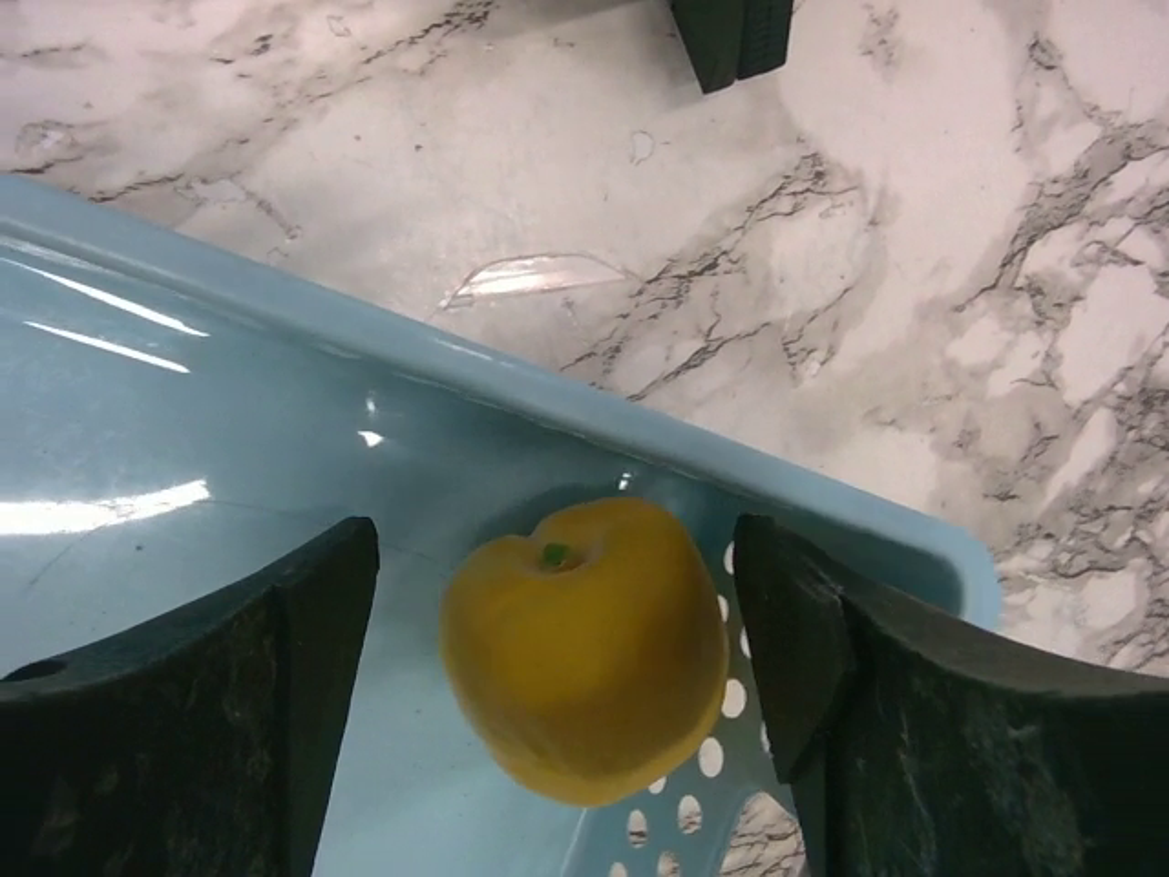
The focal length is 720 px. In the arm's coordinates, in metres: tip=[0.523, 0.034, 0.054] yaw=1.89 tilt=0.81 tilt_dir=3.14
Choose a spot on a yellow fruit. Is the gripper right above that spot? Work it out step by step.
Yellow fruit: at (581, 625)
Spot straight below the gripper: (551, 527)
Offset right in the image ≈ -0.001 m
Offset up in the image ≈ -0.012 m
Image right, in the arm's axes = (cos(yaw), sin(yaw)) = (cos(1.89), sin(1.89)) = (-0.314, 0.949)
Image up, in the arm's axes = (-sin(yaw), cos(yaw)) = (-0.949, -0.314)
Move = offset right × image right + offset up × image up = -0.001 × (-0.314, 0.949) + (-0.012) × (-0.949, -0.314) = (0.012, 0.003) m
Goal = tip + move = (0.523, 0.034) + (0.012, 0.003) = (0.535, 0.037) m
Distance to move = √(0.012² + 0.003²) = 0.012 m
Lined up (within 0.02 m)? 0.012 < 0.02, so yes
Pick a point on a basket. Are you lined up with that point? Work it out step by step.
Basket: at (216, 406)
Spot straight below the gripper: (551, 527)
Offset right in the image ≈ -0.066 m
Offset up in the image ≈ 0.026 m
Image right, in the arm's axes = (cos(yaw), sin(yaw)) = (cos(1.89), sin(1.89)) = (-0.314, 0.949)
Image up, in the arm's axes = (-sin(yaw), cos(yaw)) = (-0.949, -0.314)
Move = offset right × image right + offset up × image up = -0.066 × (-0.314, 0.949) + 0.026 × (-0.949, -0.314) = (-0.004, -0.071) m
Goal = tip + move = (0.523, 0.034) + (-0.004, -0.071) = (0.519, -0.037) m
Distance to move = √((-0.004)² + (-0.071)²) = 0.071 m
Lined up (within 0.02 m)? 0.071 ≥ 0.02, so no
